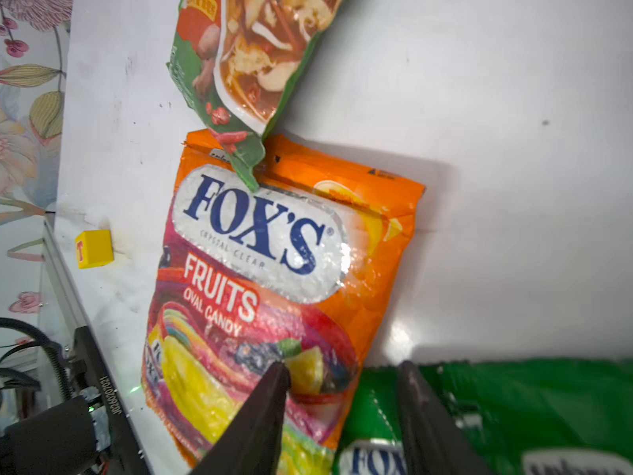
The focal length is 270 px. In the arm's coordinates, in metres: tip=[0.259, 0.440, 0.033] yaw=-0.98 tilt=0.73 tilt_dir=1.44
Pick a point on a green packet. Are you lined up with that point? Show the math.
Green packet: at (546, 403)
Spot straight below the gripper: (337, 376)
Gap right in the image ≈ 0.060 m
Gap up in the image ≈ 0.007 m (measured parallel to the ground, though from here the point appears below the landing spot)
Image right, in the arm's axes = (cos(yaw), sin(yaw)) = (cos(-0.98), sin(-0.98)) = (0.557, -0.830)
Image up, in the arm's axes = (-sin(yaw), cos(yaw)) = (0.830, 0.557)
Move = gap right × image right + gap up × image up = 0.060 × (0.557, -0.830) + 0.007 × (0.830, 0.557) = (0.039, -0.046) m
Goal = tip + move = (0.259, 0.440) + (0.039, -0.046) = (0.298, 0.394) m
Length of the move = √(0.039² + (-0.046)²) = 0.060 m
Lined up (within 0.02 m)? 0.060 ≥ 0.02, so no
